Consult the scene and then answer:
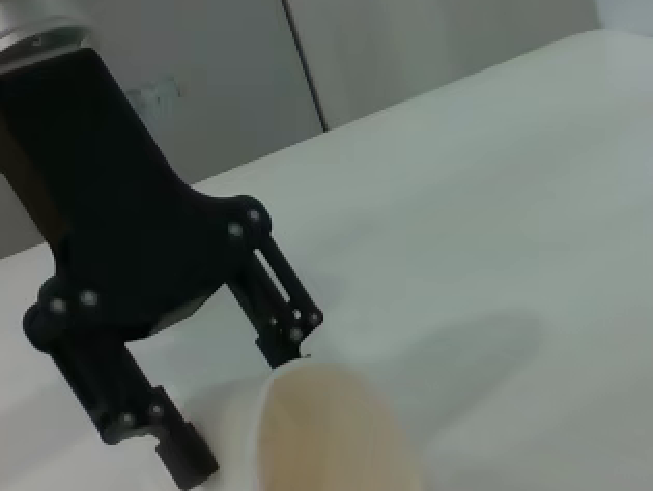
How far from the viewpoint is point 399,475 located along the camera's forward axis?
0.41m

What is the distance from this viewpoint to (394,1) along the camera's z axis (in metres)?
1.65

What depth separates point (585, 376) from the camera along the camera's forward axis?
0.49m

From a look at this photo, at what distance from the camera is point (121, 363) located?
406mm

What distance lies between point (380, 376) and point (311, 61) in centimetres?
146.1

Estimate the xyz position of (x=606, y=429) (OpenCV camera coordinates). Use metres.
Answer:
(0.103, 0.068, 0.456)

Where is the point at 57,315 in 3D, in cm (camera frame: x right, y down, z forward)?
(-8.3, 2.2, 39.6)

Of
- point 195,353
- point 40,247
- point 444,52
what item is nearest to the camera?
point 195,353

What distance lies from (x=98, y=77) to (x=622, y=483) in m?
0.22

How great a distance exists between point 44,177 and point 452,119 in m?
0.45

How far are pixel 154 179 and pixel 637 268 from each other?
0.820ft

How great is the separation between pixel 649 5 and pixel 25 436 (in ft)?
1.67

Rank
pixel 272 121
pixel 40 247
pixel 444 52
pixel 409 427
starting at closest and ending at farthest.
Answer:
pixel 409 427
pixel 40 247
pixel 444 52
pixel 272 121

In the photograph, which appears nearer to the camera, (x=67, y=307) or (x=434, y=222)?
(x=67, y=307)

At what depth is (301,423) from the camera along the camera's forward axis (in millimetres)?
389

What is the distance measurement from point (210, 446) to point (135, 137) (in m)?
0.10

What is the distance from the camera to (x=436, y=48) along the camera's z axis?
161.1cm

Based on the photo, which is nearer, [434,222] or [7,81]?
[7,81]

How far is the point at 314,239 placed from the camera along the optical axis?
69.5 cm

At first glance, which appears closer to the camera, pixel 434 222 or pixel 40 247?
pixel 434 222

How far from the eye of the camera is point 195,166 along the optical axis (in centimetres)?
200.1

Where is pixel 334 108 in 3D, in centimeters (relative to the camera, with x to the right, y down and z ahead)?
(1.3, -21.3, 195.9)

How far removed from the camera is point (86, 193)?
1.325 feet
